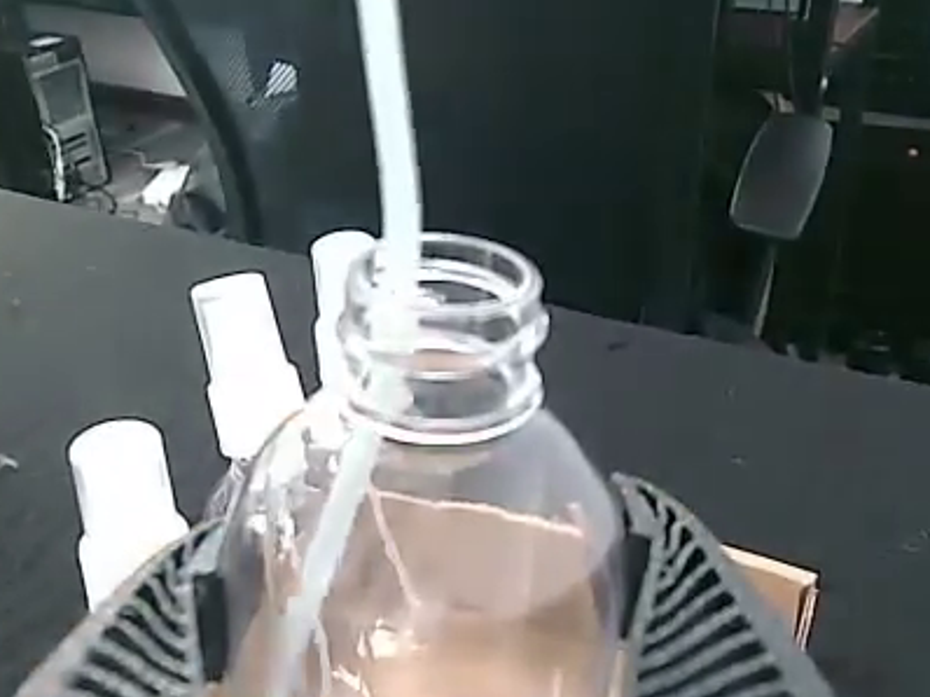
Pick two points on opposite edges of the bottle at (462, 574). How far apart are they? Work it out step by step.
Actual span ≈ 4.1 cm
Edges: (237, 574), (615, 574)
Span in pixels = 615 - 237 = 378 px
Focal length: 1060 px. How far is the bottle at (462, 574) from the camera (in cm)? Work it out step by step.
Depth = focal length × actual span / span in pixels = 1060 × 4.1 / 378 = 11.5 cm
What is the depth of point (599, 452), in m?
0.42
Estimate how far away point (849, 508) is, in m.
0.39
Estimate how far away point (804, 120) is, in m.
1.06
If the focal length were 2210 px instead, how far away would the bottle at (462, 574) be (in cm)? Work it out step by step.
Depth = focal length × actual span / span in pixels = 2210 × 4.1 / 378 = 24.0 cm
